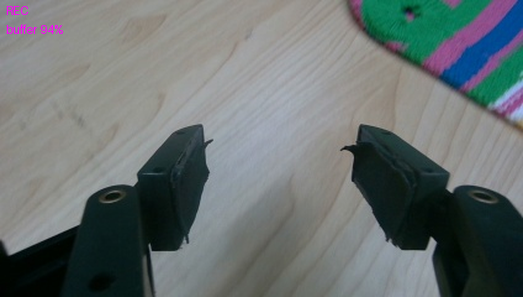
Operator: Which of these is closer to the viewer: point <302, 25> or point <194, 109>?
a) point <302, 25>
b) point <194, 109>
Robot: b)
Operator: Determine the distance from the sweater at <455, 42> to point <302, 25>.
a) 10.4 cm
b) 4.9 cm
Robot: a)
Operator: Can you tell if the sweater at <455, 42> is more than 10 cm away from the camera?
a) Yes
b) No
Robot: a)
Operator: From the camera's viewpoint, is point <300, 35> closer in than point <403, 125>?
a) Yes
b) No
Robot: b)
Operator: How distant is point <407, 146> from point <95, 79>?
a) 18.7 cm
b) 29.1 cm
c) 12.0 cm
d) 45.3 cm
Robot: a)
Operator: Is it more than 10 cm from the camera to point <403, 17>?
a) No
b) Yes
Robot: b)
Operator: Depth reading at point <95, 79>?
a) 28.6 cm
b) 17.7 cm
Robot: b)
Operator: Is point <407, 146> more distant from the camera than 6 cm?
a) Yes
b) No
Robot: a)
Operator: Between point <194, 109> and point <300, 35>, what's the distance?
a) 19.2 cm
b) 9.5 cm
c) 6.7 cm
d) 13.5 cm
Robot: b)
